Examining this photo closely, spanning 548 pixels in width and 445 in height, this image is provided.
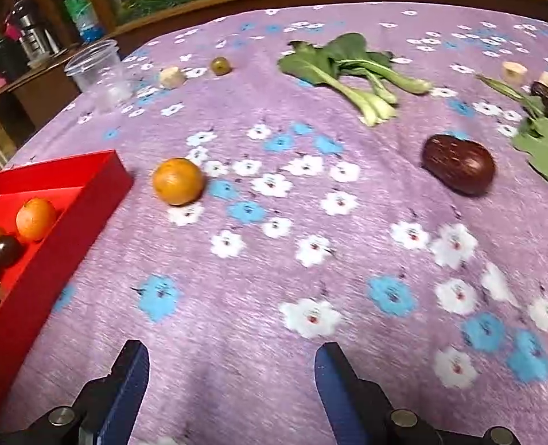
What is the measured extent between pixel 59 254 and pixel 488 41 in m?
0.550

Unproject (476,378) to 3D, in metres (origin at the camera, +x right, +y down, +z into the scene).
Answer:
(0.087, 0.062, 0.119)

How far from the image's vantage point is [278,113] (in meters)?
0.296

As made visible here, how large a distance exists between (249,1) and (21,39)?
3.898ft

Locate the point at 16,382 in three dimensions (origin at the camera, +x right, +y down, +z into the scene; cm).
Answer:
(-15.2, 9.3, 15.2)

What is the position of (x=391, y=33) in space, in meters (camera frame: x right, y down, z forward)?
(0.168, -0.262, 0.419)

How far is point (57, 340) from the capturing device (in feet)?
0.557

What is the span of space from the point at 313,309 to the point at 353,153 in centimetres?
12.2

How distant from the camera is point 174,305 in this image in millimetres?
175

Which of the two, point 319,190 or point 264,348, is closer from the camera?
point 264,348

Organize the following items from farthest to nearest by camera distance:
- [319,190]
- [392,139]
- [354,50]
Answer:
[354,50]
[392,139]
[319,190]

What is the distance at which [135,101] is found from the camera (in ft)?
1.355

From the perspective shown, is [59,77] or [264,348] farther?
[59,77]

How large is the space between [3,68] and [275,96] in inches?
67.16

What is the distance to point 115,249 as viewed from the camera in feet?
0.695

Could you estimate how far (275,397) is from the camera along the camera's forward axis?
0.433 ft

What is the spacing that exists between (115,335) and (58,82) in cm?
157.0

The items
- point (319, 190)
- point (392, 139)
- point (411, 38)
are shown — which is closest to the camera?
point (319, 190)

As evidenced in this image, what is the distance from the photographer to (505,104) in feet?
0.848

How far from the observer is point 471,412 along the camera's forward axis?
11.0 cm

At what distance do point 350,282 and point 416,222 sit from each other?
5.4 centimetres

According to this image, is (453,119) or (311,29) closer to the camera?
(453,119)

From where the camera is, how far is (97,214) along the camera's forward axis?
0.761 feet
